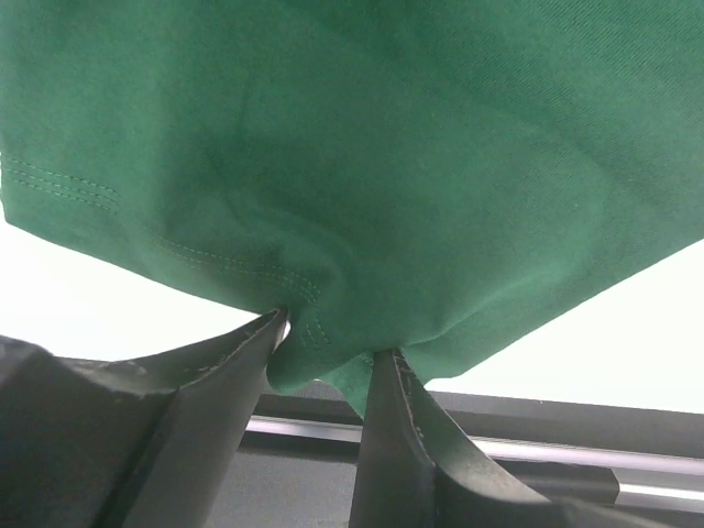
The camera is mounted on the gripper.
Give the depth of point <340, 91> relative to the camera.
Depth: 110 millimetres.
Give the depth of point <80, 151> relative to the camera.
Depth: 123 millimetres.
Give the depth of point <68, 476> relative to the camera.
Depth: 47 millimetres.
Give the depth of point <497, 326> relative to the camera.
Depth: 136 millimetres.
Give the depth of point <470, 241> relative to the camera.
Depth: 120 millimetres.
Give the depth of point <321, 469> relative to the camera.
Depth: 171 millimetres.
